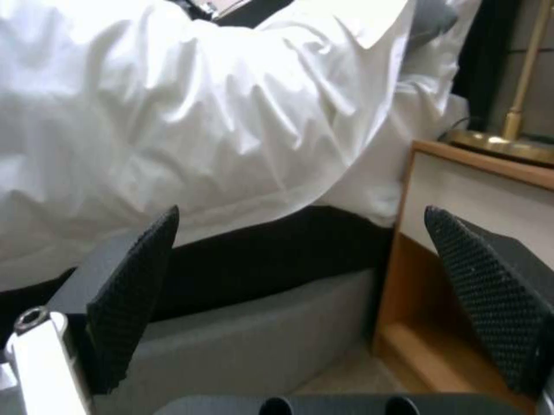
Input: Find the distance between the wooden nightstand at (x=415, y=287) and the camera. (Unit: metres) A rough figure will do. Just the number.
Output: 0.79
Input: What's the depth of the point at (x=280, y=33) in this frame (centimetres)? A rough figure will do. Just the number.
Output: 46
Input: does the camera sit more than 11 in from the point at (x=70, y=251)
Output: Yes
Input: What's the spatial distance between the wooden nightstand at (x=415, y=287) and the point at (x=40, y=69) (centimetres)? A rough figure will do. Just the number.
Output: 85
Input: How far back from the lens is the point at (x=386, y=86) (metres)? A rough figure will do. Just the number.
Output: 0.46
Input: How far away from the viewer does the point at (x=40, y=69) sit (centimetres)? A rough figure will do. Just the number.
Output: 29
